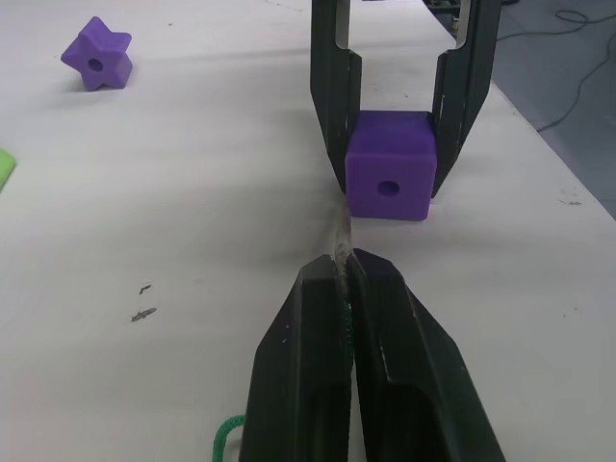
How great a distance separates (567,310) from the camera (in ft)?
0.37

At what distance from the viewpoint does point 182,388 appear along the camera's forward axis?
102mm

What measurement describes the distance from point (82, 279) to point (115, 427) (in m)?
0.06

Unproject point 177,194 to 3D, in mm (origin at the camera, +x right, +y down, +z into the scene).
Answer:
(-53, -14, 156)

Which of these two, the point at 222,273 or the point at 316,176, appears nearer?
the point at 222,273

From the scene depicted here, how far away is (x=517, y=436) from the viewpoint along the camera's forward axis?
0.09 m

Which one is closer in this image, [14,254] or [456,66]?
[456,66]

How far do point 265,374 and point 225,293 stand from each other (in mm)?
61

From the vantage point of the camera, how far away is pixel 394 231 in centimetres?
13.7

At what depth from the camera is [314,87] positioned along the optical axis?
0.13 m

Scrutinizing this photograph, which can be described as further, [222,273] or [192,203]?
[192,203]

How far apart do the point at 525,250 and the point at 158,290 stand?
124 millimetres

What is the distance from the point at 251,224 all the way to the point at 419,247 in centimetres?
6.1

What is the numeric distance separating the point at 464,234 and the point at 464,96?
47 mm

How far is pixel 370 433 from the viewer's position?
0.223ft

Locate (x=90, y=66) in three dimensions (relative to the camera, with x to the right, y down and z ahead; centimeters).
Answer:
(-12.4, -9.4, 21.6)

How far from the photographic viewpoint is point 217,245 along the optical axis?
0.444 ft

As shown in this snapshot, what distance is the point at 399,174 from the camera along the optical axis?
125 millimetres

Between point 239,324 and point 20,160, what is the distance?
149mm

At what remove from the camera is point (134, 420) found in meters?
0.10

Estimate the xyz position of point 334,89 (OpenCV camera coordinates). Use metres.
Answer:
(0.009, -0.047, 0.128)
